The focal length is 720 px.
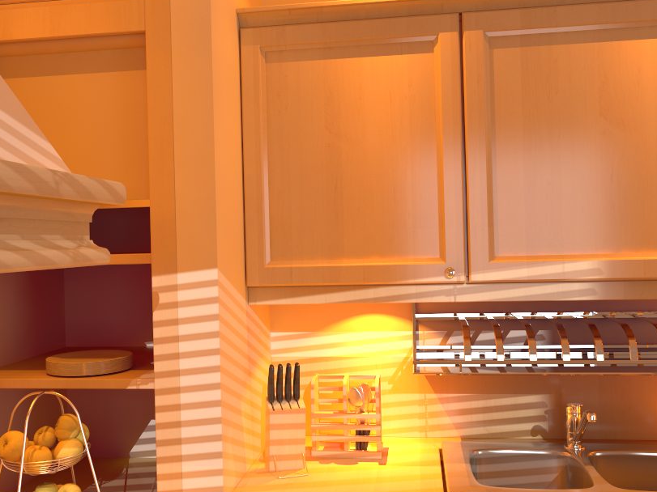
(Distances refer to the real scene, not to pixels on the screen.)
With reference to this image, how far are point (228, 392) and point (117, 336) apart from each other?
29.3 inches

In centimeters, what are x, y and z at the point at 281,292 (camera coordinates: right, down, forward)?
(-13, 13, 199)

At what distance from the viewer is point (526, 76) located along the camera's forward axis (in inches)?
74.1

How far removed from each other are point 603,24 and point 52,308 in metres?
1.83

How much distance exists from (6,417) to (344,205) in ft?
3.73

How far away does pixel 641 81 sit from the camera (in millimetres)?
1849

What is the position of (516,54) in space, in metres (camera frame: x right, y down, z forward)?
(0.49, -0.50, 1.89)

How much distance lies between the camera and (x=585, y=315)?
217cm

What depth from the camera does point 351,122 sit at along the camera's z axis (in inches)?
76.4

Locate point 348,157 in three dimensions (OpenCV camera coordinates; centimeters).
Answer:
(5, -24, 194)

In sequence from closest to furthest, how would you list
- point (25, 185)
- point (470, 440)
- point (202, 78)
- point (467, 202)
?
1. point (25, 185)
2. point (202, 78)
3. point (467, 202)
4. point (470, 440)

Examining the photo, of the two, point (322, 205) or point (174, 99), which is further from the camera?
point (322, 205)

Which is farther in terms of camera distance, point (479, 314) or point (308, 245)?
point (479, 314)

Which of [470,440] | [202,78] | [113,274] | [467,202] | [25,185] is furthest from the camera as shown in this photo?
[113,274]

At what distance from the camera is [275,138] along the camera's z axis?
1966 mm

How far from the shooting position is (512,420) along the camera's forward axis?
221cm

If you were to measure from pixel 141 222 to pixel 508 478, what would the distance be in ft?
4.53

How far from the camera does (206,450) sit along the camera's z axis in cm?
171

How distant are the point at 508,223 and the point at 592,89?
0.40 metres

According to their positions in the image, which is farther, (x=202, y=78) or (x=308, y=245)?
(x=308, y=245)

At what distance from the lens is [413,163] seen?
1920 millimetres

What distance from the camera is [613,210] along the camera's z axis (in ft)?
6.10

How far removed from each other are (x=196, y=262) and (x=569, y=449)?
118 centimetres
